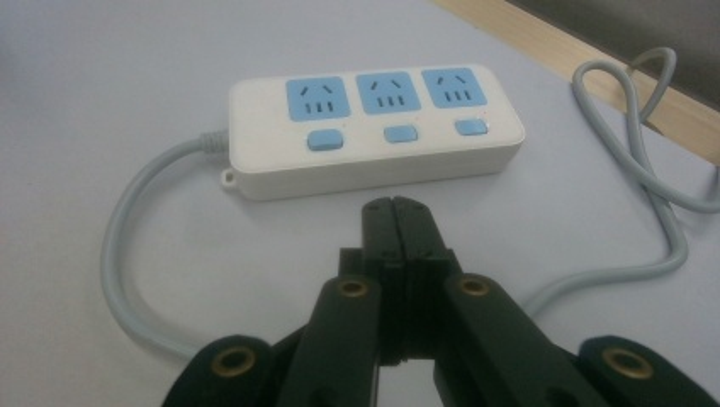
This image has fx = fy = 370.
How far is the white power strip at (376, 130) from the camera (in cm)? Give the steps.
Physical span ≈ 16.3 cm
Endpoints: (230, 141), (518, 121)
Span in pixels = √((518 − 230)² + (141 − 121)²) = 289 px
Depth = focal length × physical span / span in pixels = 370 × 16.3 / 289 = 20.9 cm
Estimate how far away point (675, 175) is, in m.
0.242
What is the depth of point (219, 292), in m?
0.182
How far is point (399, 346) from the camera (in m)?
0.082
